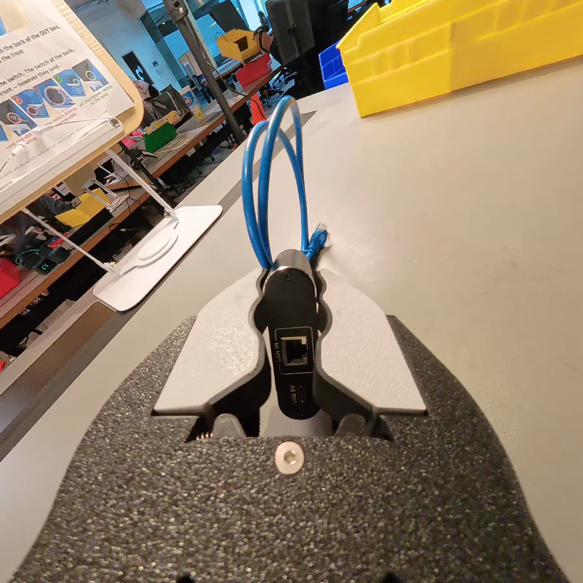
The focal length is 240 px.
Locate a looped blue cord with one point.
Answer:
[252,189]

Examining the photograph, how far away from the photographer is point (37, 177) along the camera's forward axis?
1.024 feet

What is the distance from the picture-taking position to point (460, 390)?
2.65 inches

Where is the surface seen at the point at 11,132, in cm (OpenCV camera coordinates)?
(-34.9, -19.8, 30.4)

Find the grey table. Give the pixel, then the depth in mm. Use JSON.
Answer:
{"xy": [441, 252], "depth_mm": 196}

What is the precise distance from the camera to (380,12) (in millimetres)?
439

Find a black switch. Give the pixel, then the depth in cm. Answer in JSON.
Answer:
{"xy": [294, 331], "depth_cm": 11.1}

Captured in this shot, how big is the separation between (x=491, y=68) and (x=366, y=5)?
4004mm

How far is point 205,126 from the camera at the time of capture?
1701 millimetres

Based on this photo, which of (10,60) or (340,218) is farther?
(10,60)

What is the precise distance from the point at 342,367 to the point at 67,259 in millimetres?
1647

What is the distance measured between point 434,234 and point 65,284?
170.1 centimetres

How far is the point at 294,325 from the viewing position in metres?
0.111

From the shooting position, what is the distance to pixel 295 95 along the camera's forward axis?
2.096 metres

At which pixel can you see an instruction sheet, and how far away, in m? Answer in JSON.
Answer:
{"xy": [47, 94], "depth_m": 0.320}

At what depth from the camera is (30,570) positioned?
0.039 metres

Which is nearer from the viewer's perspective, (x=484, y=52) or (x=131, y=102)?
(x=484, y=52)

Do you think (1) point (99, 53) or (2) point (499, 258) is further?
(1) point (99, 53)

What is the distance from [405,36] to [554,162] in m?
0.255

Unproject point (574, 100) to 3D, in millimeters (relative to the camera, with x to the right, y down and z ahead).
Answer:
(280, -189, 242)

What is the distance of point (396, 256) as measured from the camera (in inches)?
8.35
